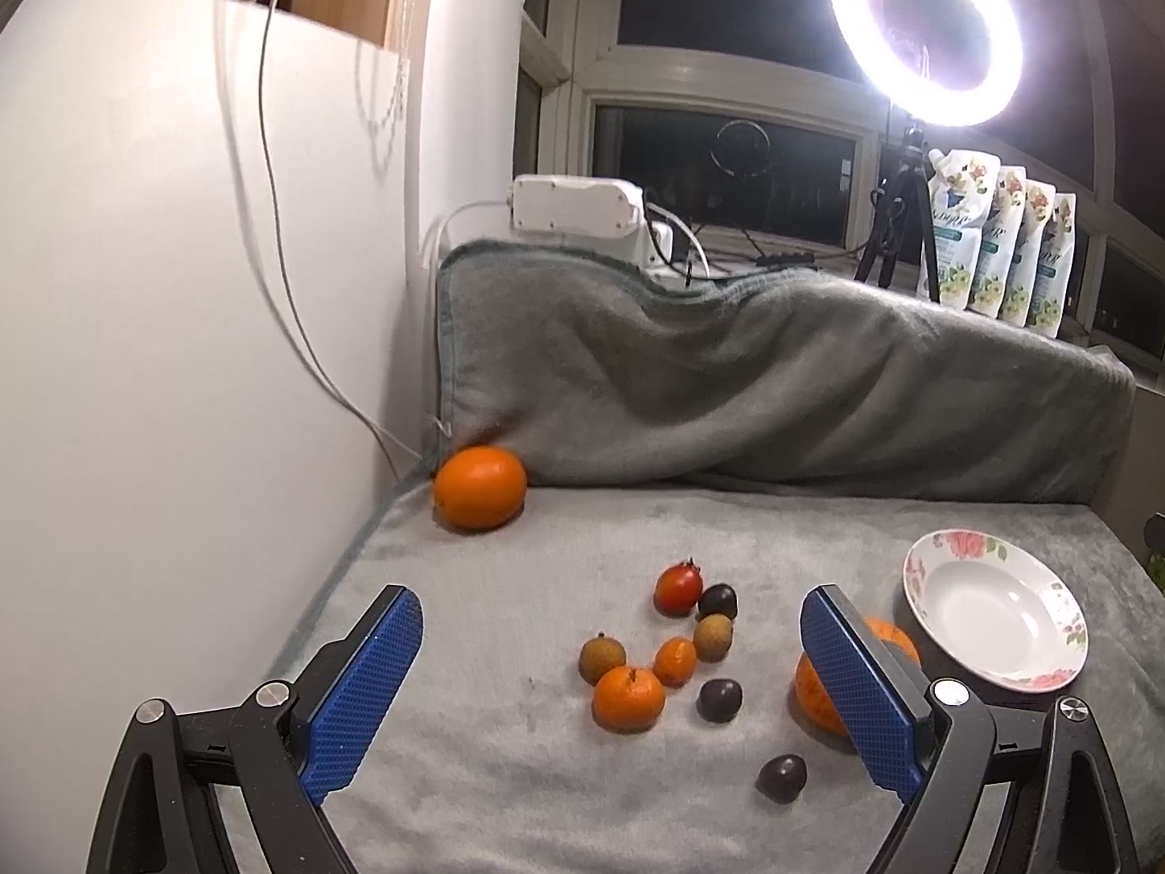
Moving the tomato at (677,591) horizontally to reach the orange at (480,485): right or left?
left

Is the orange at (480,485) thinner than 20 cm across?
yes

